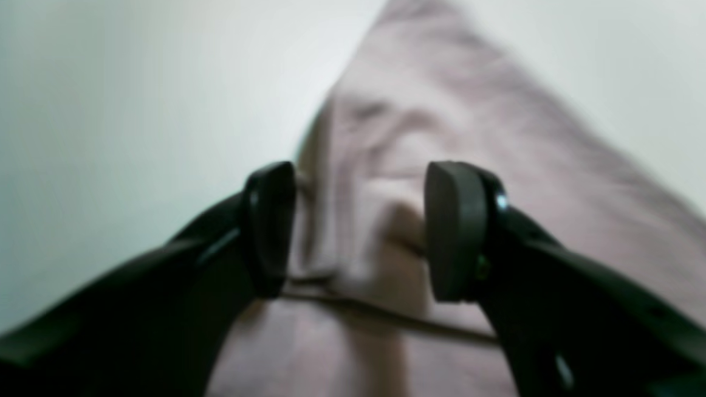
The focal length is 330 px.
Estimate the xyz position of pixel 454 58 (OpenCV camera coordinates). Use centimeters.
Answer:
(5.1, -7.1, 16.6)

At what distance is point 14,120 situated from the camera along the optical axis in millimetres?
134

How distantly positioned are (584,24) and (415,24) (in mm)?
105

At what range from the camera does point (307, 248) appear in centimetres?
12.9

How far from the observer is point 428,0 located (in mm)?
173

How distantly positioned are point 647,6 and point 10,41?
334mm

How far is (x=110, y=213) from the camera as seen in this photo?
0.437ft

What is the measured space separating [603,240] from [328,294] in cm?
14.9

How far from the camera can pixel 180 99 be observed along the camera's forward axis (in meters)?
0.145

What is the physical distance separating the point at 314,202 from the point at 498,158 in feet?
0.315

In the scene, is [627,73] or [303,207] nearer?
[303,207]

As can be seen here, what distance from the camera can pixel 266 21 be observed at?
0.157 metres

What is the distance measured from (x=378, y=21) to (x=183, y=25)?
0.091m

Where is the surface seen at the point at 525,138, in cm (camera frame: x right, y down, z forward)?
(8.9, -3.1, 16.7)

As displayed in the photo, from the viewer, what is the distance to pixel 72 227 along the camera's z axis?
131mm

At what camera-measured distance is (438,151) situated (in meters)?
0.156

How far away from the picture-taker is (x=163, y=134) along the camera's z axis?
14.1 centimetres

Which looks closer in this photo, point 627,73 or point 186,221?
point 186,221

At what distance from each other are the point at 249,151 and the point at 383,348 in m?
0.099

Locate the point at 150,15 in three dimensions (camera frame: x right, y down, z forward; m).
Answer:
(-0.089, -0.081, 0.149)

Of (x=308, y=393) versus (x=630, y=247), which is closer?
(x=308, y=393)
